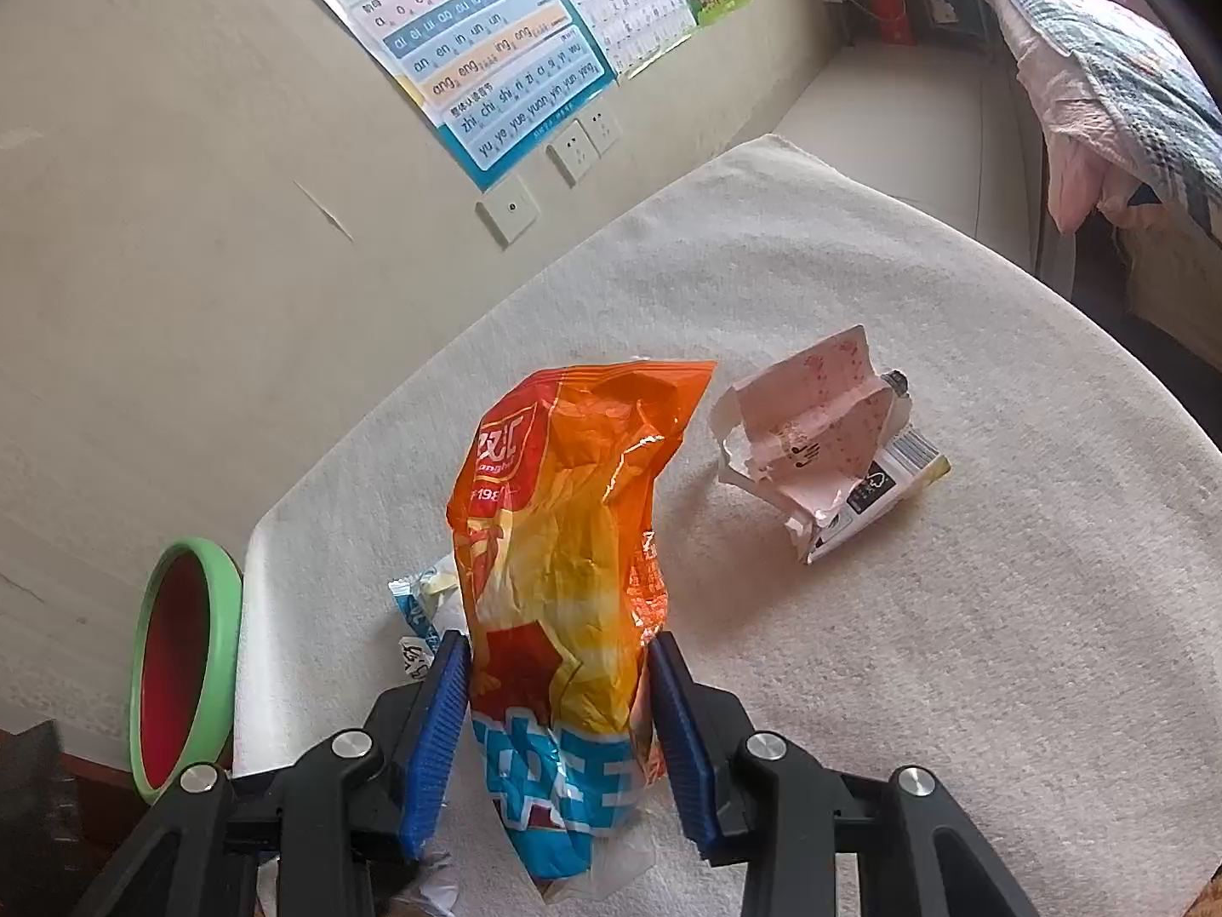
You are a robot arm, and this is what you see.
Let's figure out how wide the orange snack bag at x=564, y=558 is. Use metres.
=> around 0.041 m
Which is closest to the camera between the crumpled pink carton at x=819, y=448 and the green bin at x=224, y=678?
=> the crumpled pink carton
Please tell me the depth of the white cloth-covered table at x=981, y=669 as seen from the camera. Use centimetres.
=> around 13.4 cm
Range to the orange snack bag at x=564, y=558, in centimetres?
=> around 10.0 cm
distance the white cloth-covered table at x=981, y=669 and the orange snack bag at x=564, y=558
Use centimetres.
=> around 16.0 cm
